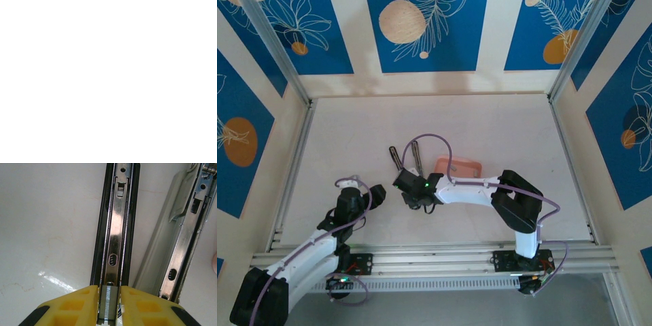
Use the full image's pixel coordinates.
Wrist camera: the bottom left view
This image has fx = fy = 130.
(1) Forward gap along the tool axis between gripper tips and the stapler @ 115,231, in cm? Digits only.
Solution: 2.7
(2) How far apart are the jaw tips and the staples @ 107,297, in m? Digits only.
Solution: 0.005
